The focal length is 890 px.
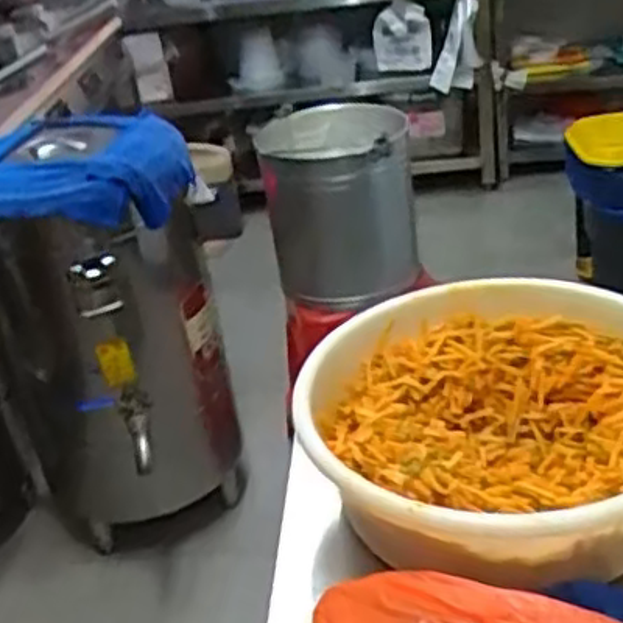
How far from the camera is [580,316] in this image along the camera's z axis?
859mm

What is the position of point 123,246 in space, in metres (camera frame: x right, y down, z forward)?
(-0.342, -0.118, 1.657)

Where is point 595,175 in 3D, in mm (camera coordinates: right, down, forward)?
(852, -409, 2652)

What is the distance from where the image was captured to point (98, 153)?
5.470 ft

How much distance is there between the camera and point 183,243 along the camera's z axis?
179.4 cm

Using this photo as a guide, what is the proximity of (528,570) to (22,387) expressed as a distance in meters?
1.380

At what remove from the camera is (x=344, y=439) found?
0.765 meters

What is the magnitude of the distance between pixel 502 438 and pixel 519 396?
0.049m

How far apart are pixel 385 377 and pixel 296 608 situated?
23.9cm

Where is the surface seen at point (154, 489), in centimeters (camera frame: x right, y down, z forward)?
(-31.1, 35.5, 178.9)

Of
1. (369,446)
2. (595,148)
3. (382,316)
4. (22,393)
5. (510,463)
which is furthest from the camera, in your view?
(595,148)

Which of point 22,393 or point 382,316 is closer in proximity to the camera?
point 382,316

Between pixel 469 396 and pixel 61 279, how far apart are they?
957 millimetres

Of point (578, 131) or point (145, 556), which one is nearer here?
point (145, 556)

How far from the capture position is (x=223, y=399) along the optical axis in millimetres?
1980

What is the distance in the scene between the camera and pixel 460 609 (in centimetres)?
53.2

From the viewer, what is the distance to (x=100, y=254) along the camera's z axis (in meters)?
1.607

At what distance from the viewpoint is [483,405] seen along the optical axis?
0.851m

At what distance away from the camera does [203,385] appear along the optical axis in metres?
1.879

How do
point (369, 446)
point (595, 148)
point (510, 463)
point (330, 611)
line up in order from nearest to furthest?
1. point (330, 611)
2. point (369, 446)
3. point (510, 463)
4. point (595, 148)

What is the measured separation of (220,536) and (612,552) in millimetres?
1266

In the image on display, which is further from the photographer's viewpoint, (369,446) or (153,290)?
(153,290)

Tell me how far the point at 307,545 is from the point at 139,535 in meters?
1.075
